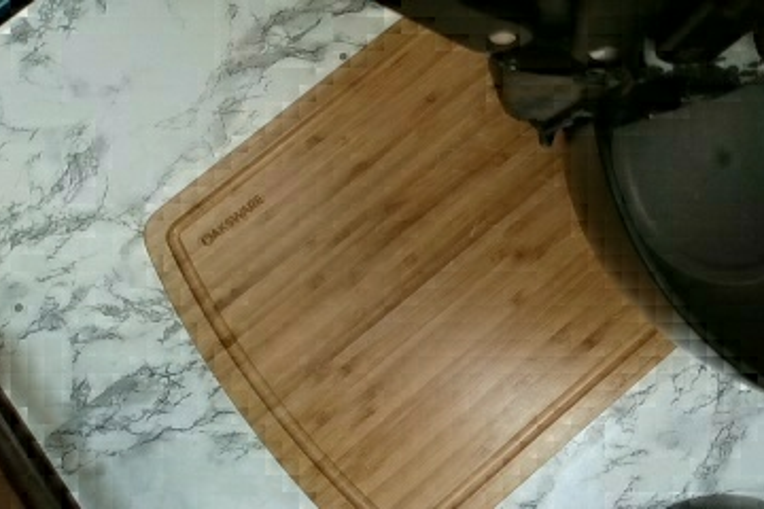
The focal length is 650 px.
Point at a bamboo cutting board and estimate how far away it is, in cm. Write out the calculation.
Position in the image: (397, 287)
Edge pixels: (272, 123), (540, 463)
Span in the image = sqrt((540 - 272)^2 + (463 - 123)^2) = 433 px
True span: about 29.7 cm
Distance = focal length * true span / span in the image = 650 * 29.7 / 433 = 44.6 cm
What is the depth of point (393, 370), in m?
0.425
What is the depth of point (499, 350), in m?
0.423
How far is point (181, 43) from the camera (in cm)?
49.6
